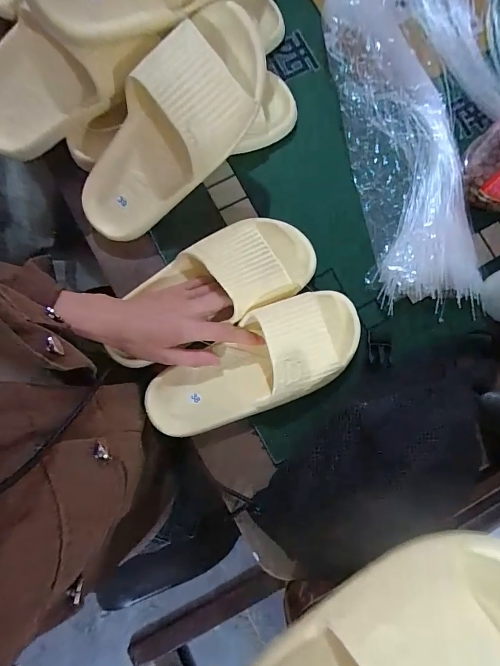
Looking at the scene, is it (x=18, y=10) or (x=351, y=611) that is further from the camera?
(x=18, y=10)

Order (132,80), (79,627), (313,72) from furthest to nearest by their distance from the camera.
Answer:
(79,627), (313,72), (132,80)

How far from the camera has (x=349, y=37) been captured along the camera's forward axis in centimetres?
50.5

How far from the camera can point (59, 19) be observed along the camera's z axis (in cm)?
34.8

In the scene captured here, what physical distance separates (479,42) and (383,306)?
39.6 centimetres

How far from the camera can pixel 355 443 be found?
399 millimetres

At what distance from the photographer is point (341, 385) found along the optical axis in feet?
1.363

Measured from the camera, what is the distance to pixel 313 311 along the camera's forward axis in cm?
40.3

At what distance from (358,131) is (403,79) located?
86 millimetres

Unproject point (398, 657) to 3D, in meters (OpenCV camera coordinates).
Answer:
(0.087, 0.191, 0.203)

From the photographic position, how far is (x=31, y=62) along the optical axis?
424 mm

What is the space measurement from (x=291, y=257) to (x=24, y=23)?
348 millimetres

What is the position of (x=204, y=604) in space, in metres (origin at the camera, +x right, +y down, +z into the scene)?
(-0.129, 0.788, 1.037)

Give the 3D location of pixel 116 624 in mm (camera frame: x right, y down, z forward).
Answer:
(-374, 823, 1018)

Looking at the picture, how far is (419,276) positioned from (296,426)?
0.727 feet

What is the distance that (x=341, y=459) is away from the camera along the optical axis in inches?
15.72

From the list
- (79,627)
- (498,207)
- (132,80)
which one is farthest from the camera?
(79,627)

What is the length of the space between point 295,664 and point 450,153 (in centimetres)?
55.1

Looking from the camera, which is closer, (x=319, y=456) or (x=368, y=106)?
(x=319, y=456)

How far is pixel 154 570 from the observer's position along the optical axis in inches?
22.99

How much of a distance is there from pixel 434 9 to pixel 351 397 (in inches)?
21.11

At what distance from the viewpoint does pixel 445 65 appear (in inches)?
20.05

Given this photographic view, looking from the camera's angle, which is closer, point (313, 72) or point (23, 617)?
point (23, 617)
